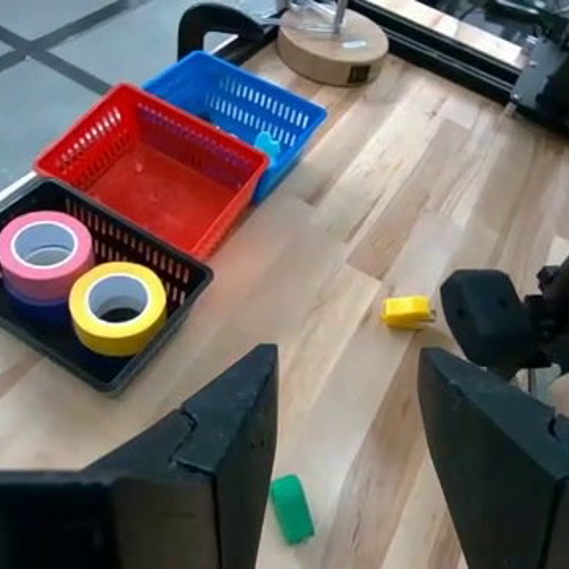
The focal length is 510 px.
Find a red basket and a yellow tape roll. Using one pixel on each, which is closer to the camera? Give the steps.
Red basket: at (150, 160), depth ≈ 47.4 cm
Yellow tape roll: at (119, 291), depth ≈ 35.0 cm
Depths: 35.0 < 47.4
Answer: yellow tape roll
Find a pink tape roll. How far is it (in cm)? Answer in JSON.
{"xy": [45, 242], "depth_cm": 36.6}
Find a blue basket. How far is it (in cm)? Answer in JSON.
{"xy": [211, 87], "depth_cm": 53.1}
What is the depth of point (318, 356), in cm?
40.0
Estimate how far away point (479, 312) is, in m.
0.315
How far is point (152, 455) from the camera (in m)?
0.062
